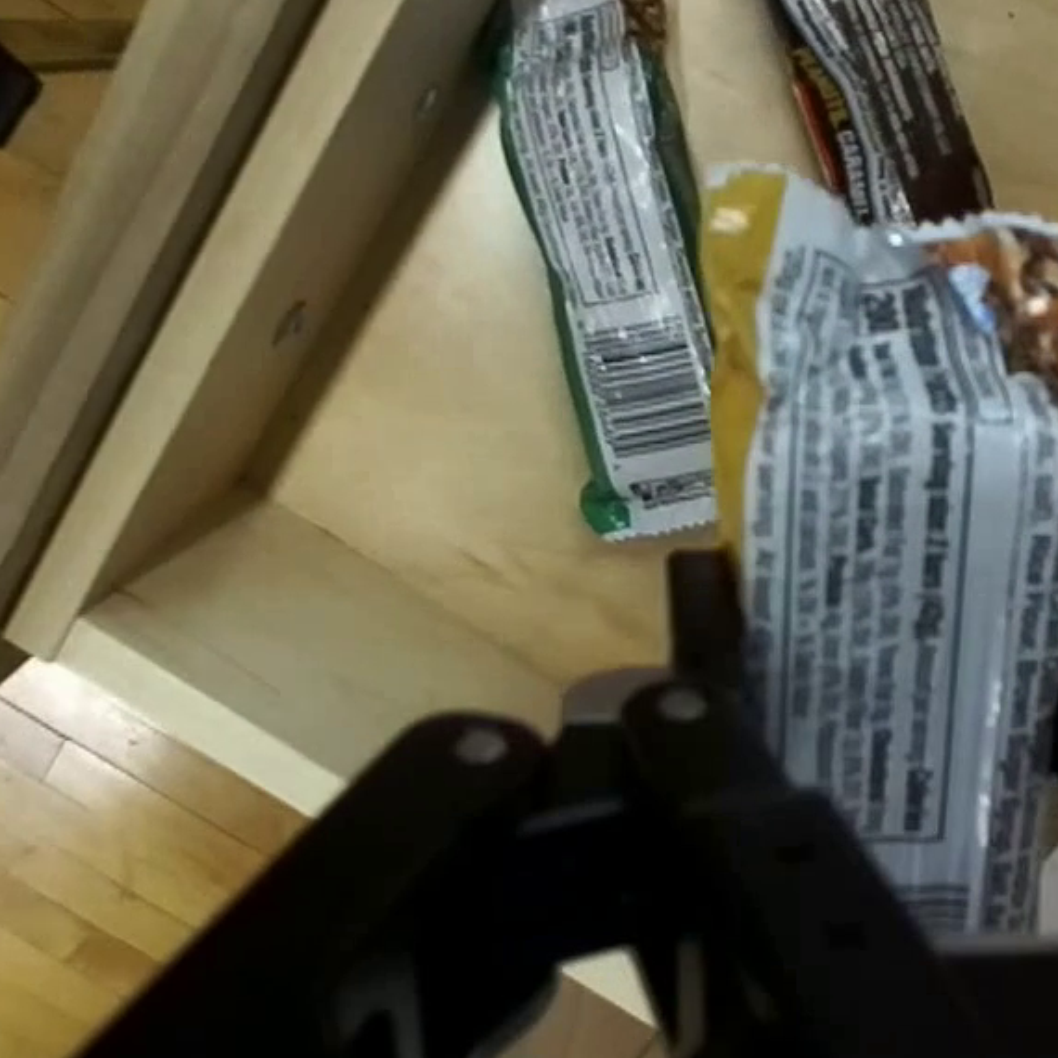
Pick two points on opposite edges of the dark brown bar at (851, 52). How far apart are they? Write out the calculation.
Physical size ≈ 3.4 cm
Endpoints: (788, 72), (936, 26)
Size in pixels = √((936 − 788)² + (72 − 26)²) = 155 px
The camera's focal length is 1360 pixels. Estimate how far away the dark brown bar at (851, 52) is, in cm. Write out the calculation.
Distance from the camera = focal length × physical size ÷ size in pixels = 1360 × 3.4 ÷ 155 = 29.8 cm
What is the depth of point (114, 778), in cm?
124.0
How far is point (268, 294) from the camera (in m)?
0.269
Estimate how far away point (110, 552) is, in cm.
27.3
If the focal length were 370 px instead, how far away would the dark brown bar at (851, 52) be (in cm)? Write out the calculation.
Distance from the camera = focal length × physical size ÷ size in pixels = 370 × 3.4 ÷ 155 = 8.1 cm
